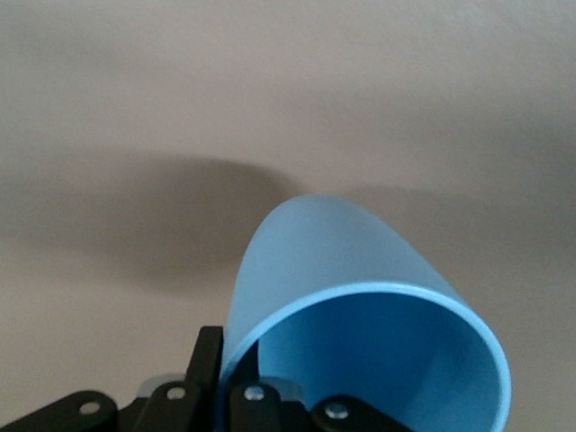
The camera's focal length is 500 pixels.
Question: Compare the depth of the surface at <379, 351> and the blue cup at pixel <357, 286>. Which is farther? Answer in a sentence.
Answer: The farther one is the surface at <379, 351>.

Question: The surface at <453, 3> is how far from the camera (cm)? Tell me briefly.
Answer: Maybe 22.9 centimeters.

Question: The surface at <463, 408> further away than the surface at <255, 47>?
Answer: No.

Question: Which is further into the scene, the surface at <217, 28> or the surface at <54, 381>? Answer in a sentence.
Answer: The more distant is the surface at <54, 381>.

